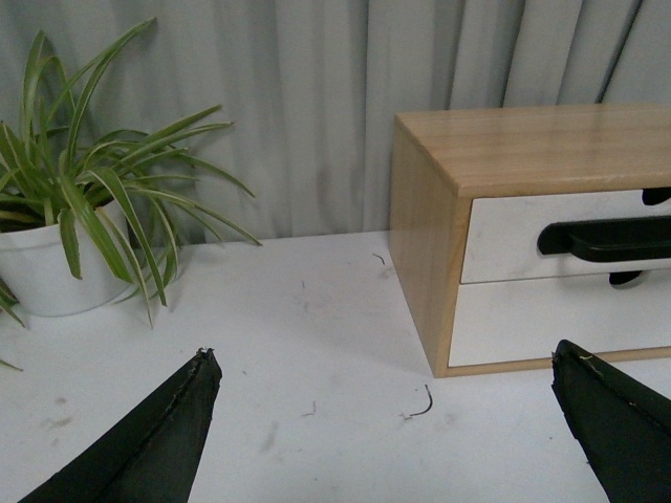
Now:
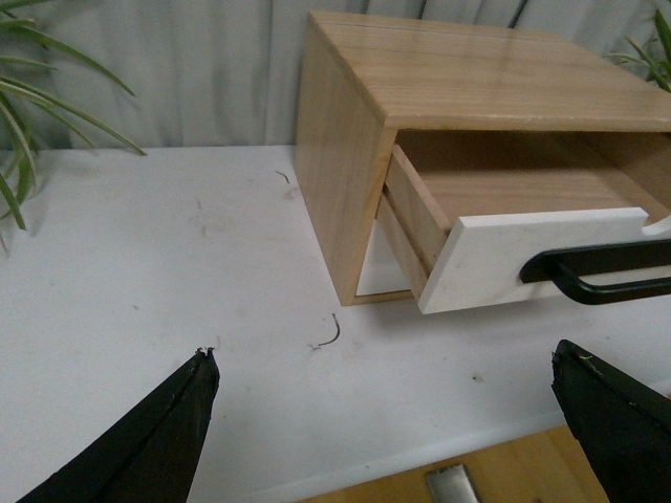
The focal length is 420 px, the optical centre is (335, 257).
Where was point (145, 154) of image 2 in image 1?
[261, 244]
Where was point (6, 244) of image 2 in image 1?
[151, 318]
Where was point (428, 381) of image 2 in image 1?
[531, 461]
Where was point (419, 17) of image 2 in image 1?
[501, 106]
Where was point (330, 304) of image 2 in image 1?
[423, 375]
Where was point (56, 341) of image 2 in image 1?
hidden
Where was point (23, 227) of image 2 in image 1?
[165, 305]
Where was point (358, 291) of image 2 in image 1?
[450, 362]
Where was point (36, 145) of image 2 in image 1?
[180, 241]
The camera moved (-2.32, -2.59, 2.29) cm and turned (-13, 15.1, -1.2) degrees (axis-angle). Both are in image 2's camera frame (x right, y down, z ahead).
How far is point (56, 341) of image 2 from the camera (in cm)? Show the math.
Same point in image 1: hidden, so can't triangulate
Depth ≈ 34.6 cm
